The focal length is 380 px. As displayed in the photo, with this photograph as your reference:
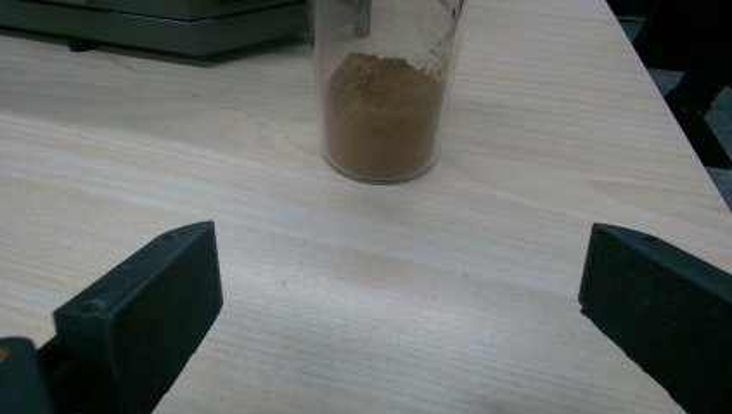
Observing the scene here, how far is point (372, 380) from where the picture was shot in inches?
4.55

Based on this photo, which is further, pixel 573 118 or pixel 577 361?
pixel 573 118

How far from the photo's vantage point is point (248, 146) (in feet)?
0.64

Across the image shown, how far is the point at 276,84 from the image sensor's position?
0.24 m

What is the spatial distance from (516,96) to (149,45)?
9.51 inches

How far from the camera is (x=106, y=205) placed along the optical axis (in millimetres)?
164

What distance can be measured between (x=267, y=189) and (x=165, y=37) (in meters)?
0.15

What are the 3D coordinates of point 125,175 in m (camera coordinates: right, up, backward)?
(-0.114, 0.015, -0.178)

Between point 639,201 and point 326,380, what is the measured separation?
0.527 feet

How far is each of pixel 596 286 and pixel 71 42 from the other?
0.34 metres

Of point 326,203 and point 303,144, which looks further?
point 303,144

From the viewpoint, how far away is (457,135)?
20.6cm

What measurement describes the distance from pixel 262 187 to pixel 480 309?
107 mm

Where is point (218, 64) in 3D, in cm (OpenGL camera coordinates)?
(-10.1, 9.8, -25.7)

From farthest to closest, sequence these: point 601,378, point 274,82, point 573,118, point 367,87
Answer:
point 274,82 > point 573,118 > point 367,87 > point 601,378

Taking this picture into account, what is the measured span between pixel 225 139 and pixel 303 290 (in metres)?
0.10

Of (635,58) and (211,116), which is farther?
(635,58)

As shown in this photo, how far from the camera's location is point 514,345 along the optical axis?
4.89 inches

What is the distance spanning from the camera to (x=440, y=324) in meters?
0.13

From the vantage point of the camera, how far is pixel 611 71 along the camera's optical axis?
264 millimetres

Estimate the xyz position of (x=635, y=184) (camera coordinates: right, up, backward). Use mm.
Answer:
(131, 11, -182)

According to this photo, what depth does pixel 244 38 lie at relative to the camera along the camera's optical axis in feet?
0.82

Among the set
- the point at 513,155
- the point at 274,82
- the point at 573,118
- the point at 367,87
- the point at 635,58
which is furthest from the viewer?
the point at 635,58
